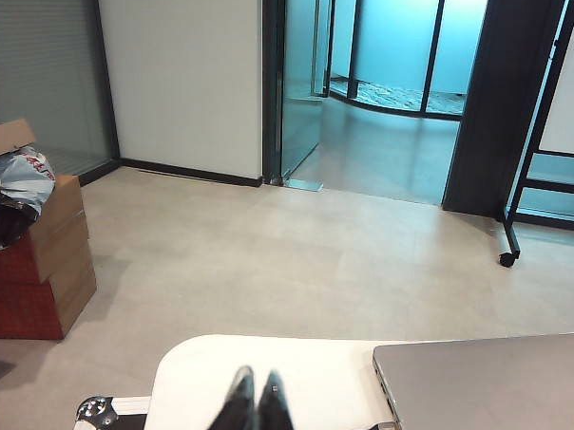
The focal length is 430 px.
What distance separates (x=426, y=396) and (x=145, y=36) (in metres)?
2.56

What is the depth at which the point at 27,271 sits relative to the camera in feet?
4.19

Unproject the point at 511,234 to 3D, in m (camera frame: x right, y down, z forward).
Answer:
(1.045, 0.093, 1.982)

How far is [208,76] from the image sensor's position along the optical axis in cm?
245.4

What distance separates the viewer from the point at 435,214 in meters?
2.38

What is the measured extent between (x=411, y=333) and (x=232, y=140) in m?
1.58

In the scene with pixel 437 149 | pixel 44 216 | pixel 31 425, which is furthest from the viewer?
pixel 437 149

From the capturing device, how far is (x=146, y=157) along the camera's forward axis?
2.83 meters

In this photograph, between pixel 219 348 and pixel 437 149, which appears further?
pixel 437 149

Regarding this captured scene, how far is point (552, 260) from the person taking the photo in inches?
77.23

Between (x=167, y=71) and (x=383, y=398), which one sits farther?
(x=167, y=71)

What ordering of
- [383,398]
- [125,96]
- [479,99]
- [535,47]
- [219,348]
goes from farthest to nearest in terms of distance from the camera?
[125,96] → [479,99] → [535,47] → [219,348] → [383,398]

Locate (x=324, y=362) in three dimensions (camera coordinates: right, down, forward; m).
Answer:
(0.037, 0.146, 0.427)

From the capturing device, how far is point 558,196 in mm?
2288

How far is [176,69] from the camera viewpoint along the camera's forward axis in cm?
249.7

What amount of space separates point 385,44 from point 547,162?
2071 mm

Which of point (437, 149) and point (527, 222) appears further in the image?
point (437, 149)

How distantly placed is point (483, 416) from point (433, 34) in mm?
3385

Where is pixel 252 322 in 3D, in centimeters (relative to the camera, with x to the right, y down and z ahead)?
(-12.2, 37.8, 151.9)

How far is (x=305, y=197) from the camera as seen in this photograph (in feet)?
8.25

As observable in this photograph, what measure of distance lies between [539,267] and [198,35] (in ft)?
6.77

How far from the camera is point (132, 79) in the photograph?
261.1 cm

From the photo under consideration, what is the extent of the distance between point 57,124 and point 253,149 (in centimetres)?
105.0
